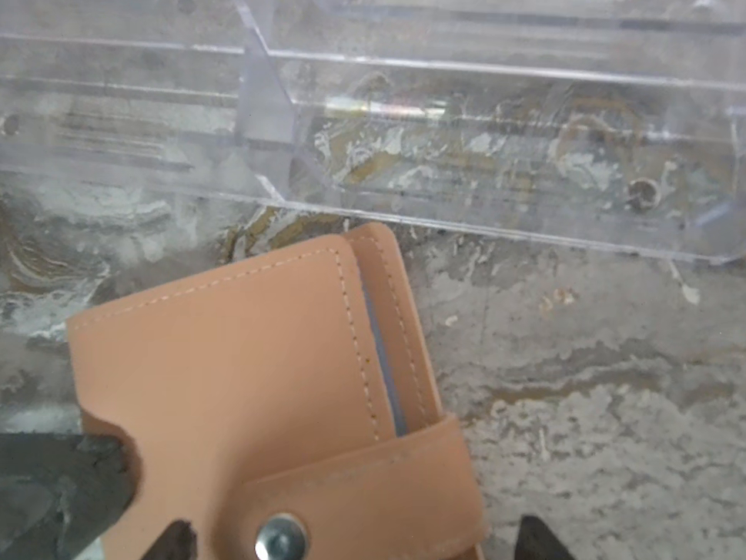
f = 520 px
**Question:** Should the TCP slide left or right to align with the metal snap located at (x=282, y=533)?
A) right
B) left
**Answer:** B

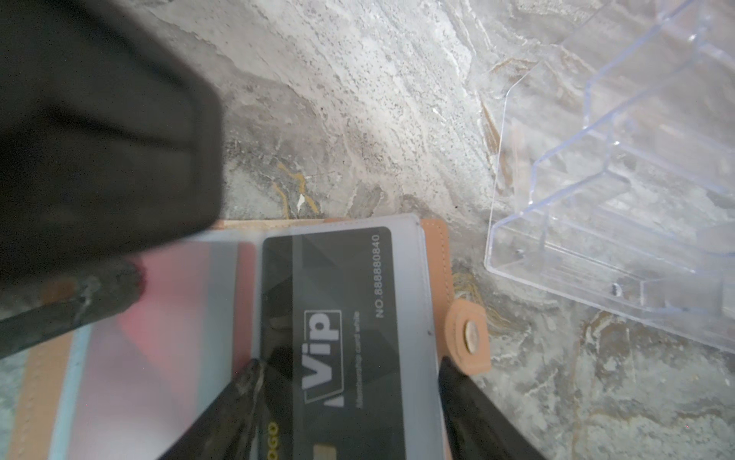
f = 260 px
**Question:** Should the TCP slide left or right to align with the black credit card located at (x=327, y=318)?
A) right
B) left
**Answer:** B

